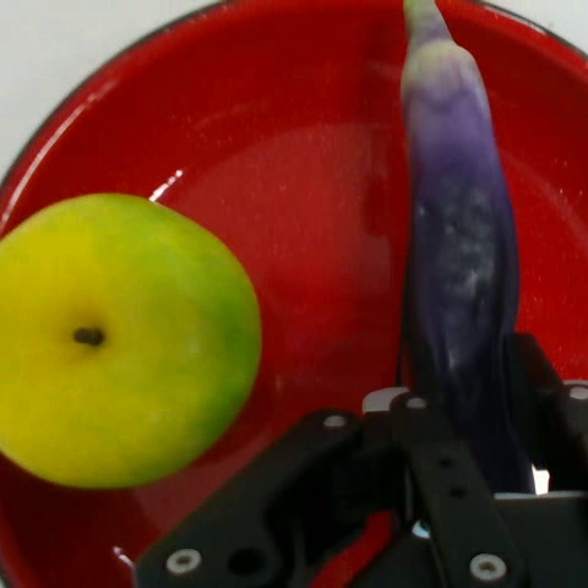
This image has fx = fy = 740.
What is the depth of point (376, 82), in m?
0.268
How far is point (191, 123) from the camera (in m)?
0.265
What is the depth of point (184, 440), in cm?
19.8
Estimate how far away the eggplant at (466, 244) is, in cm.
19.2
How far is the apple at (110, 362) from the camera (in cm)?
20.0
